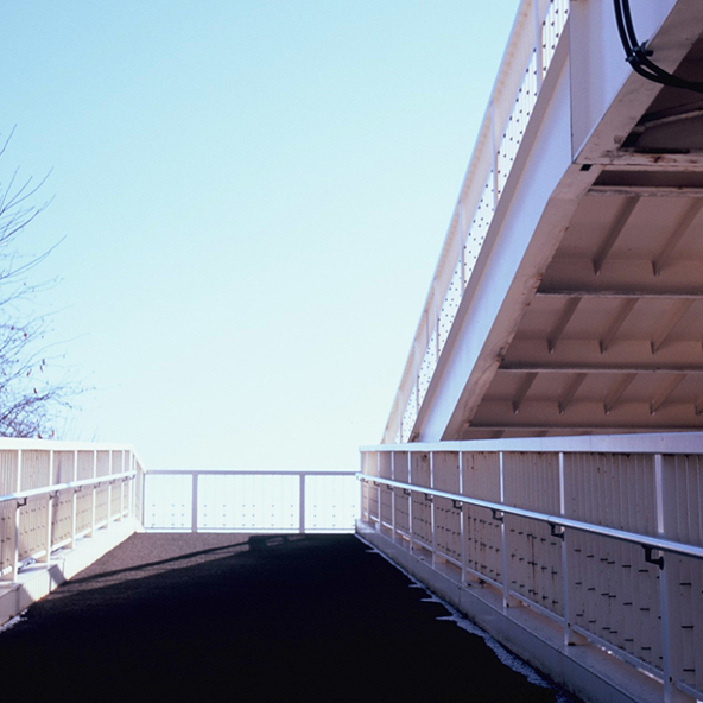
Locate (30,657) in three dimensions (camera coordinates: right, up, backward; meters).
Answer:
(-1.94, -1.85, -6.48)

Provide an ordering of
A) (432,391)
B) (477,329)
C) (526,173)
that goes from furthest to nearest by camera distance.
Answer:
(432,391) → (477,329) → (526,173)

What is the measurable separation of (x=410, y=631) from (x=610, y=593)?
2.34 m

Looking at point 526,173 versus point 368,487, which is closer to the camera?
point 526,173

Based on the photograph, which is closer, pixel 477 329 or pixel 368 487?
pixel 477 329

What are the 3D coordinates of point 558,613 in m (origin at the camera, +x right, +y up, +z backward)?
(1.21, -1.53, -6.26)

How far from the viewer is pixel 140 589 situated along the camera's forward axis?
1001 cm

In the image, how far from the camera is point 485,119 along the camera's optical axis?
11436 millimetres

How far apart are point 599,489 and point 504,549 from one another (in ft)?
6.43

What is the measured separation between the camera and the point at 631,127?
781cm

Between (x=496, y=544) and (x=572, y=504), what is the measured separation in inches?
93.7

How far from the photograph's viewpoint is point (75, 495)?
40.4 ft

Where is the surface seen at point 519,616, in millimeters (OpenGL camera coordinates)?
(1098, -1734, -6986)

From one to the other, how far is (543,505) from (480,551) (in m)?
2.26

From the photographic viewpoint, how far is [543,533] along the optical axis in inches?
264

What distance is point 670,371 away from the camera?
45.8 feet

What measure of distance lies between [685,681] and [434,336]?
10.3m

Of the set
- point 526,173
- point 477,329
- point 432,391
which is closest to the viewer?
point 526,173

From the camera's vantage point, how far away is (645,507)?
4776 mm

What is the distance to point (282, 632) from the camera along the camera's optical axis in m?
7.36

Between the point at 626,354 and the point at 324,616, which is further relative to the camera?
the point at 626,354

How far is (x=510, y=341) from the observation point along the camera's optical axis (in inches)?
479

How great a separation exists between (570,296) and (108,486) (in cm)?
732
